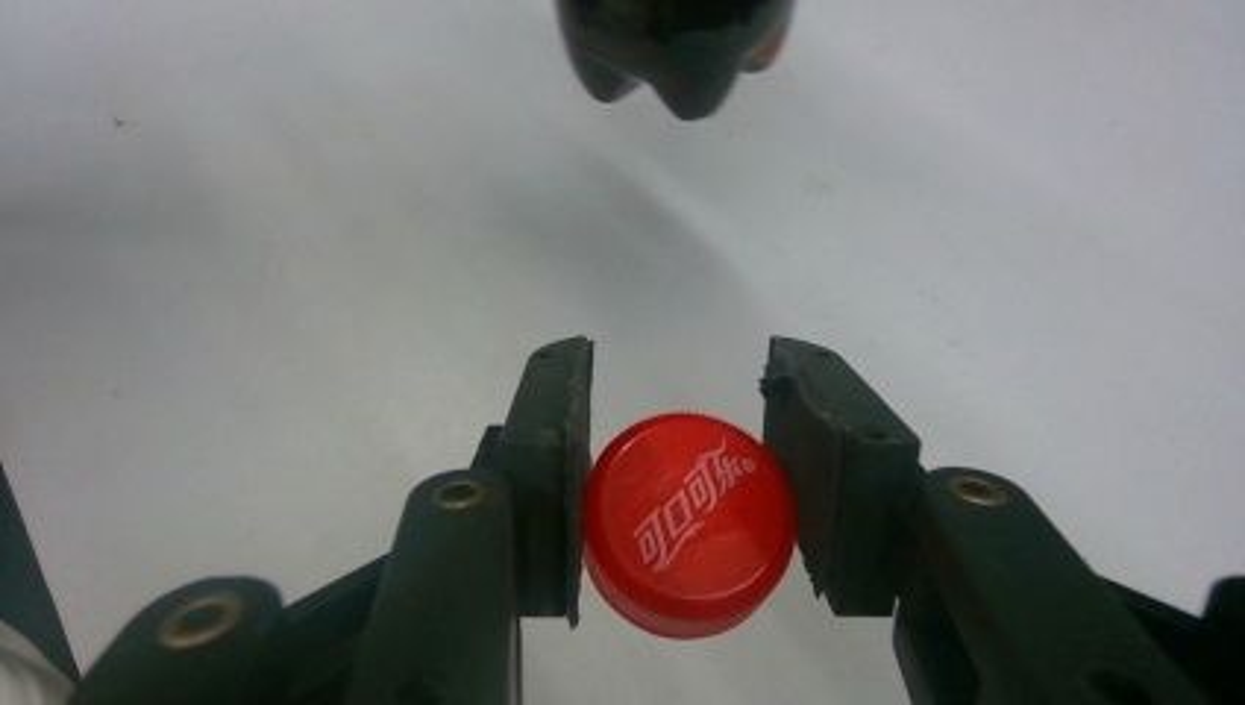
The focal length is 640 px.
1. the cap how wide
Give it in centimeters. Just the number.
2.6
